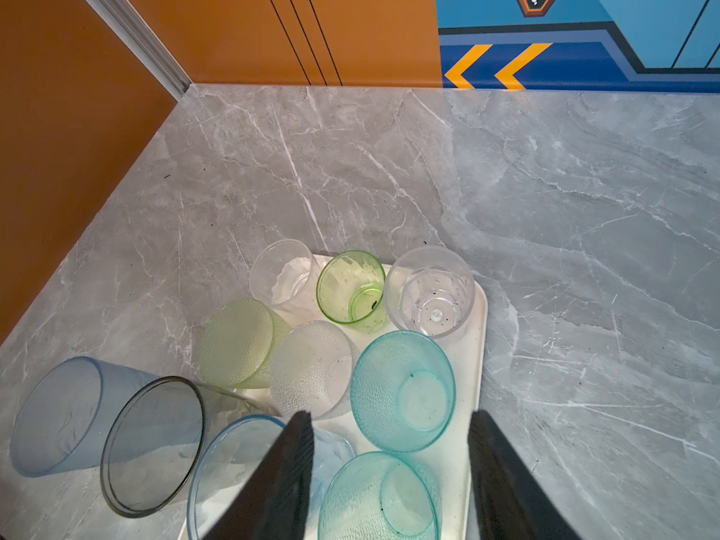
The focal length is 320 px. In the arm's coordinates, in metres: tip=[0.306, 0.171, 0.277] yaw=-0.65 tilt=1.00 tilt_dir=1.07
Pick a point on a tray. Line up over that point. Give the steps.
Tray: at (446, 458)
Going straight down, the gripper lands at: (441, 433)
Error right in the image ≈ -0.007 m
Error up in the image ≈ -0.018 m
Image right, in the arm's axes = (cos(yaw), sin(yaw)) = (cos(-0.65), sin(-0.65)) = (0.796, -0.605)
Image up, in the arm's axes = (-sin(yaw), cos(yaw)) = (0.605, 0.796)
Move = error right × image right + error up × image up = -0.007 × (0.796, -0.605) + (-0.018) × (0.605, 0.796) = (-0.016, -0.010) m
New position = tip + move = (0.306, 0.171) + (-0.016, -0.010) = (0.290, 0.161) m
Distance to move = √((-0.016)² + (-0.010)²) = 0.019 m
Lined up already (within 0.02 m)? 0.019 < 0.02, so yes
